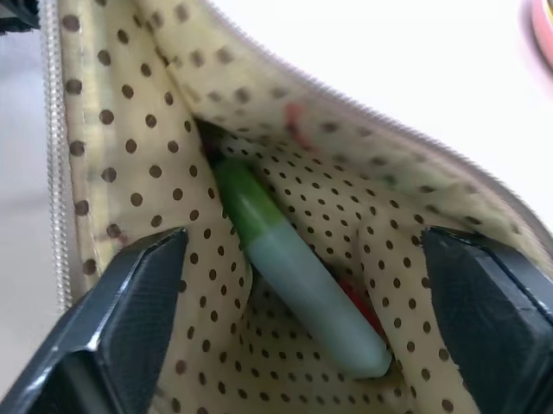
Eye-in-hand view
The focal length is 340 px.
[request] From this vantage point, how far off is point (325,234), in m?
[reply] 0.149
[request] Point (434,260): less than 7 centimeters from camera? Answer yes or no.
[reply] no
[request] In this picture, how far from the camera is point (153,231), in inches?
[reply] 3.7
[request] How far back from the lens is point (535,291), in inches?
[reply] 2.5
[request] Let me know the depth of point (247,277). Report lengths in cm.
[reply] 14.3
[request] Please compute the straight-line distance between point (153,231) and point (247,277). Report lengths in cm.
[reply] 5.9
